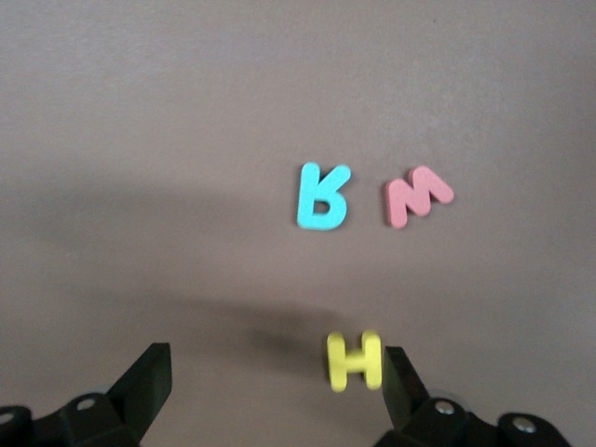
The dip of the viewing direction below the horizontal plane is 81 deg.
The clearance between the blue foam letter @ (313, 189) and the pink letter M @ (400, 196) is 0.8 inches.
